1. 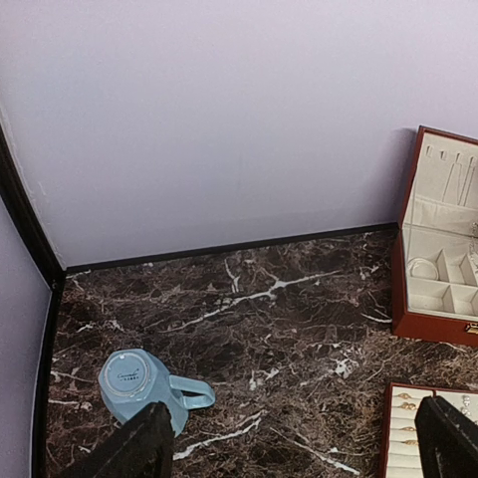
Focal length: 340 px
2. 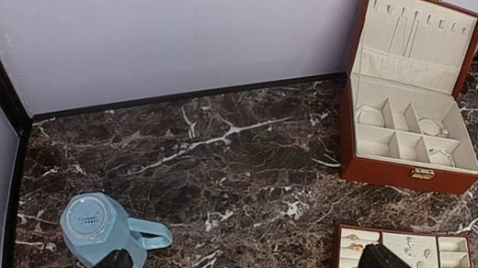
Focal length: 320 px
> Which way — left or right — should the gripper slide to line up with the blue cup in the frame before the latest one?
Left
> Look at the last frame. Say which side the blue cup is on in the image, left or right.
Left
